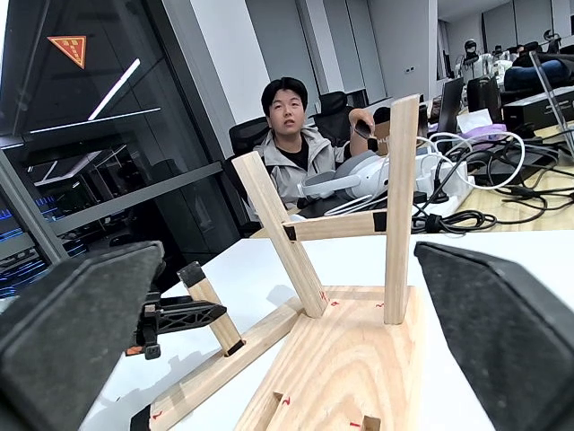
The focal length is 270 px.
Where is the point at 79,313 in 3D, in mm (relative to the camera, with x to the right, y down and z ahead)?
(-44, 18, 58)

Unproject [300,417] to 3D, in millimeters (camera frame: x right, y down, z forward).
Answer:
(12, 154, 227)

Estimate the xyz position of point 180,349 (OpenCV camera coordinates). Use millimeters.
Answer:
(-159, 177, 411)

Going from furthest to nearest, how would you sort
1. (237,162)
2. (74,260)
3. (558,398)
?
(237,162)
(74,260)
(558,398)

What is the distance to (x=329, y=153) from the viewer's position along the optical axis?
1324mm

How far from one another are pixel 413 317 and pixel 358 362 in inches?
3.13

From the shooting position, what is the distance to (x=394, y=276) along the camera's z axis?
27.0cm

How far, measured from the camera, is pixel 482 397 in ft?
0.207

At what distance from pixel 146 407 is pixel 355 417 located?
25.3cm

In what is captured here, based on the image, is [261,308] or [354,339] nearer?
[354,339]

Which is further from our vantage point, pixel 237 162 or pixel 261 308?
pixel 261 308

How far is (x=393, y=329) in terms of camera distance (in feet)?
0.916

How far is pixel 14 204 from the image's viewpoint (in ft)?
3.831

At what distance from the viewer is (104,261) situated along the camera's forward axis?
6.6 cm

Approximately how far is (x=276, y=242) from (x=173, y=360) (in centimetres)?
23.6

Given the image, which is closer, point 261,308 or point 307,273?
point 307,273

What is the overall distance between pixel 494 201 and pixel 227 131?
1.592m

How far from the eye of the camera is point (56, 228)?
1286 mm

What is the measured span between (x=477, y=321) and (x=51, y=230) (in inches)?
65.03

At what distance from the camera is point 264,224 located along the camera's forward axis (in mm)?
327

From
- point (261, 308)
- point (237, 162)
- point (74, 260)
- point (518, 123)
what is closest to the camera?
point (74, 260)

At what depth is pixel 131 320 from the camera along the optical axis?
0.247 feet
